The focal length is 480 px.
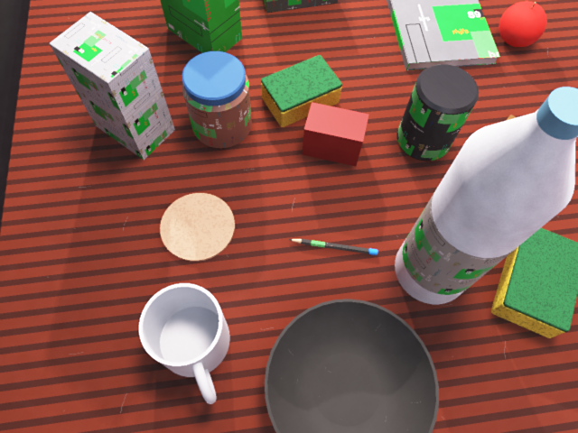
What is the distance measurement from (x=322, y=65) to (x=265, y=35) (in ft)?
0.431

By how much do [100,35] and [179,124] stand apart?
164mm

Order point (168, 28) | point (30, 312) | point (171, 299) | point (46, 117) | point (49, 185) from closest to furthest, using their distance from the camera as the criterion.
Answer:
1. point (171, 299)
2. point (30, 312)
3. point (49, 185)
4. point (46, 117)
5. point (168, 28)

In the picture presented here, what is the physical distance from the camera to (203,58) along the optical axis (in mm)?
586

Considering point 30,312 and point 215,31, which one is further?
point 215,31

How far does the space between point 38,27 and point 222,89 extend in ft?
1.245

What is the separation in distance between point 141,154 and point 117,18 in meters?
0.268

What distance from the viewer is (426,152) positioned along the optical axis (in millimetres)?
630

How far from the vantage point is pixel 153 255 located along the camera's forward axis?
58.5cm

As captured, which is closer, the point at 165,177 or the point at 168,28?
the point at 165,177

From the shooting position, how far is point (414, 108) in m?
0.584

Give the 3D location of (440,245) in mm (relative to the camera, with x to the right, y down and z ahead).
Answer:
(140, 27, 447)

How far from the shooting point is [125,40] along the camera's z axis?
531 millimetres

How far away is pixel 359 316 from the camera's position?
53.0cm

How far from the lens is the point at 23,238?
591 mm

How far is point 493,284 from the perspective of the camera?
1.899 feet

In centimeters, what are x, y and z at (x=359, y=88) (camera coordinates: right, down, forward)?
(10.3, -18.6, 70.2)
